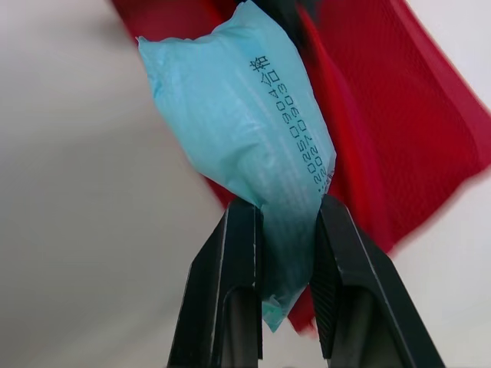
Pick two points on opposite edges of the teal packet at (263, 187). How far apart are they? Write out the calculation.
Actual span: about 8.0 cm
Edges: (217, 27), (296, 300)
Apparent span = sqrt((296 - 217)^2 + (300 - 27)^2) = 284 px
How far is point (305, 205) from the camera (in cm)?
7.3
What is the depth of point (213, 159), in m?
0.075
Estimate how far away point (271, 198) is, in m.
0.072
